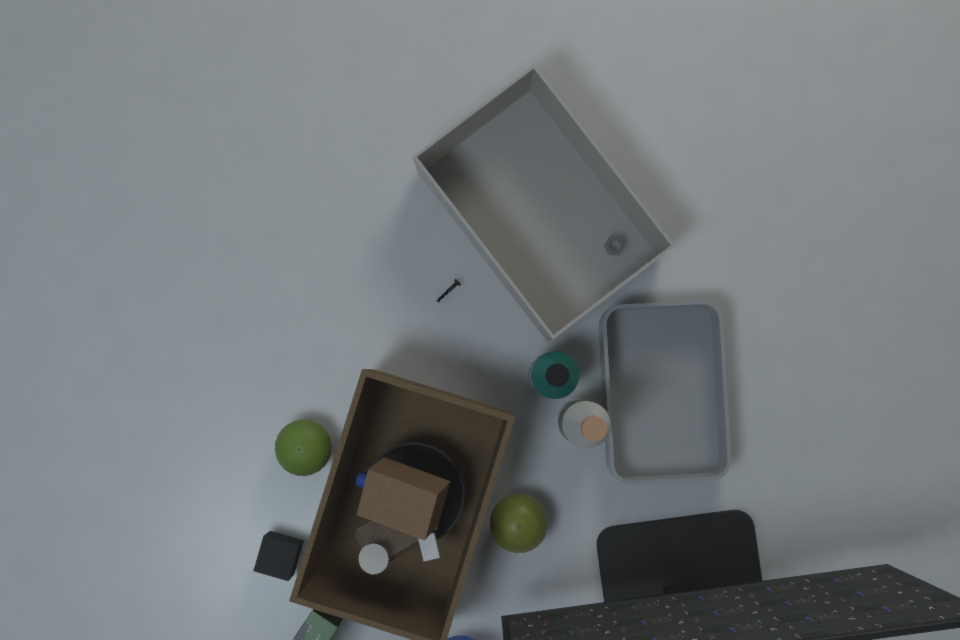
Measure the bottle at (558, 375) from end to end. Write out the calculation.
True size ~ 6.5 cm
Endpoints: (528, 375), (578, 375)
Apparent size = 578 - 528 = 50 px
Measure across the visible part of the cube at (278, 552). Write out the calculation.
True size ~ 5.7 cm
Endpoints: (272, 576), (284, 535)
Apparent size = sqrt((284 - 272)**2 + (576 - 535)**2) = 43 px
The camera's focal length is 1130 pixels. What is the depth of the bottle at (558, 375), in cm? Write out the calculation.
Depth = focal length * true size / apparent size = 1130 * 6.5 / 50 = 146.9 cm
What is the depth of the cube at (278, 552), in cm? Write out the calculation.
Depth = focal length * true size / apparent size = 1130 * 5.7 / 43 = 149.8 cm
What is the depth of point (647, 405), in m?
1.577
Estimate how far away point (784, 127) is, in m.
1.599
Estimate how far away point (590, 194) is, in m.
1.591
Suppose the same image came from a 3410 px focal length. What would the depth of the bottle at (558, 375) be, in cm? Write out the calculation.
Depth = focal length * true size / apparent size = 3410 * 6.5 / 50 = 443.3 cm
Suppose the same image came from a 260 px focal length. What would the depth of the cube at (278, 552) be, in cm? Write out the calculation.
Depth = focal length * true size / apparent size = 260 * 5.7 / 43 = 34.5 cm
